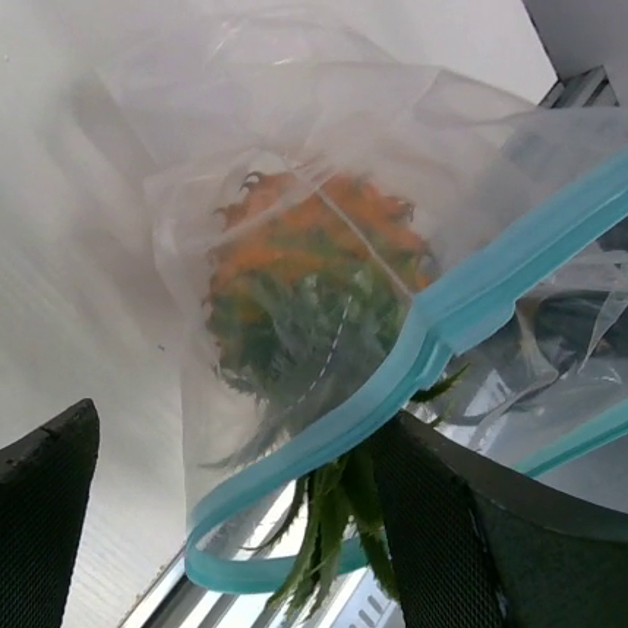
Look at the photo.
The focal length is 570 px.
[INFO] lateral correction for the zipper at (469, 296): right
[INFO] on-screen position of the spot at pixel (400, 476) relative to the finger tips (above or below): below
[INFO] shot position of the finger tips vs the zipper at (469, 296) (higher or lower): lower
